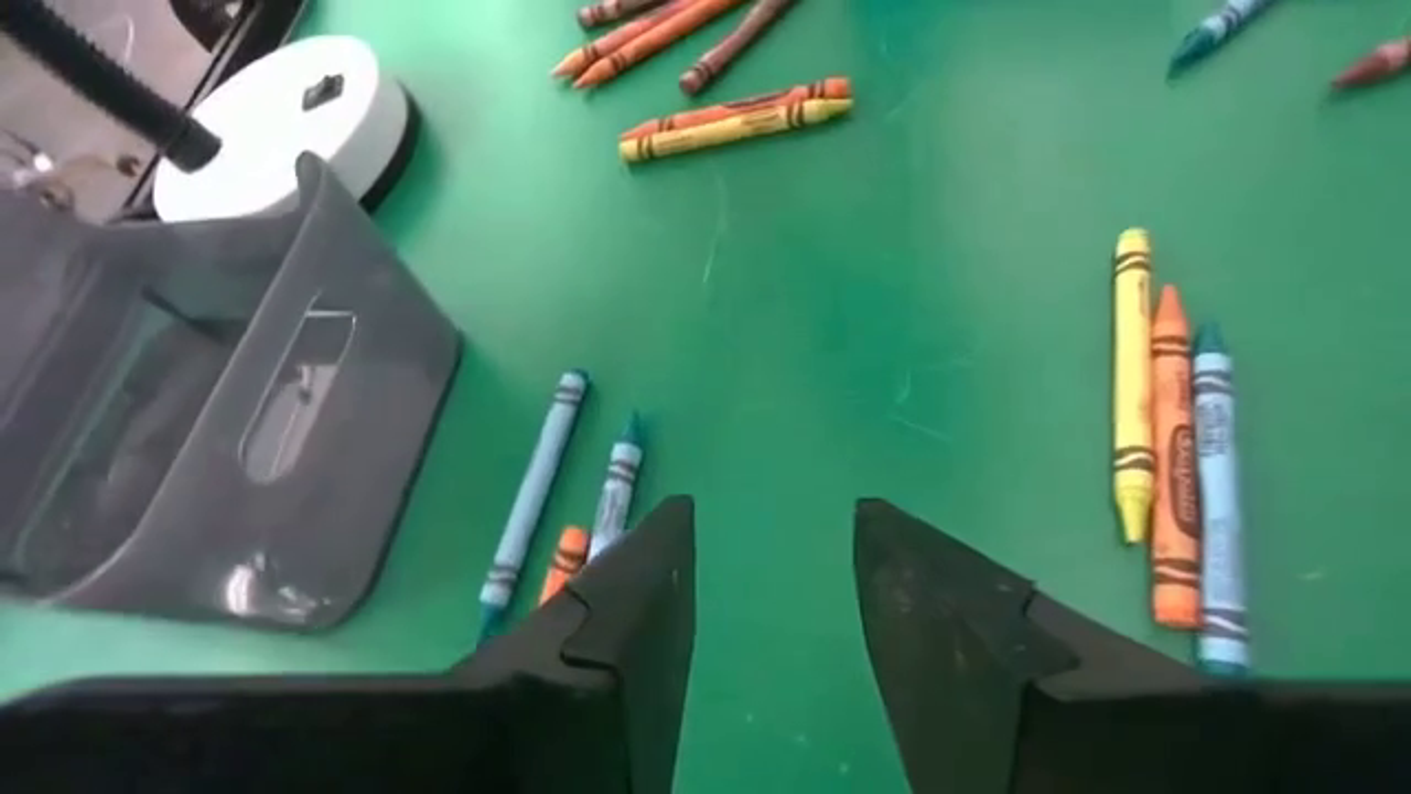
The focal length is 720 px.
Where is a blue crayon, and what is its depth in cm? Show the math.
Location: (569, 393)
Endpoints: (481, 635), (579, 371)
Span in the image = √((579 - 481)² + (635 - 371)²) = 282 px
Physical span ≈ 8.8 cm
Depth = focal length · physical span / span in the image = 720 · 8.8 / 282 = 22.5 cm
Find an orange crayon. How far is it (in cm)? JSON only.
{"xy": [1178, 503], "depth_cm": 16.9}
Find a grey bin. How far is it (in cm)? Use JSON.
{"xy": [281, 417], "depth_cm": 19.4}
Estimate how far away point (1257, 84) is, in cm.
22.3
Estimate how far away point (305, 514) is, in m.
0.203
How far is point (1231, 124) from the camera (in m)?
0.220
